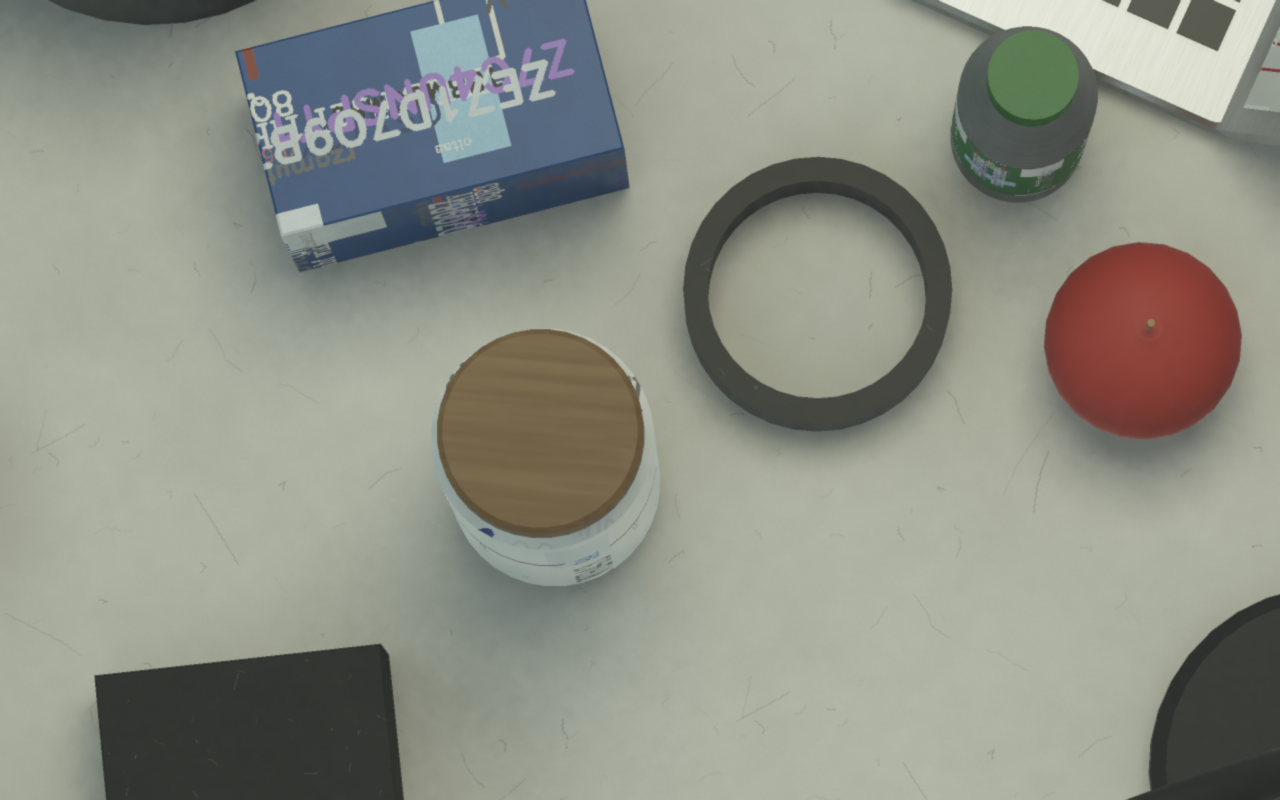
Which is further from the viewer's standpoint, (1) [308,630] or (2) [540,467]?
(1) [308,630]

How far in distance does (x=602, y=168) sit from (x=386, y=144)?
7.7cm

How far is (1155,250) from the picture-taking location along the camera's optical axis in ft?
6.136

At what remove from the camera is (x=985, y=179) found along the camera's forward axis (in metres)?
1.896

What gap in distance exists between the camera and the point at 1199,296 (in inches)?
73.19

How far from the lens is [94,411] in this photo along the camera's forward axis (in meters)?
1.919

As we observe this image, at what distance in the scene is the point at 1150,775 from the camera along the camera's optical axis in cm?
188.1

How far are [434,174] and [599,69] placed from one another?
0.217 feet

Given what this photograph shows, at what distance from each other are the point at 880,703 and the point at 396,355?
0.208 meters

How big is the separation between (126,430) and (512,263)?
14.7cm

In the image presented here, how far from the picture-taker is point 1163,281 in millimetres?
1858

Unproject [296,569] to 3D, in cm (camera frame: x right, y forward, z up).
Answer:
(-12.0, 191.0, -5.9)

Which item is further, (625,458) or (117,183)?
(117,183)

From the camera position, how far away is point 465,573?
1.909 metres

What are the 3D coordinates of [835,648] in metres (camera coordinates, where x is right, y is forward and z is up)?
(0.068, 1.902, -0.086)

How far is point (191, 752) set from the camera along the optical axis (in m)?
1.858

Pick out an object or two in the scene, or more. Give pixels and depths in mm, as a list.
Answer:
- jar (547, 456): 1769 mm
- bottle (1023, 113): 1814 mm
